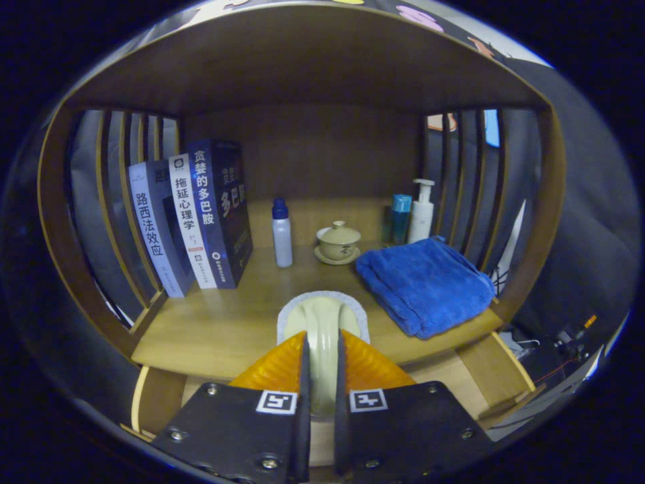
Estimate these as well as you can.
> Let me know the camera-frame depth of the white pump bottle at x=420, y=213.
41.1 centimeters or so.
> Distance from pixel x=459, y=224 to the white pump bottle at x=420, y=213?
My estimate is 8.6 centimeters.
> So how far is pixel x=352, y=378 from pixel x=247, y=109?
~49.1 centimeters
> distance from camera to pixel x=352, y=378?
Somewhere near 7.6 centimeters.
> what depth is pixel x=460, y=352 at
About 29.7 centimeters.
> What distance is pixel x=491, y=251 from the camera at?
That's 27.8 centimeters.
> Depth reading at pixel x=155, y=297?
26.7 centimeters, roughly.
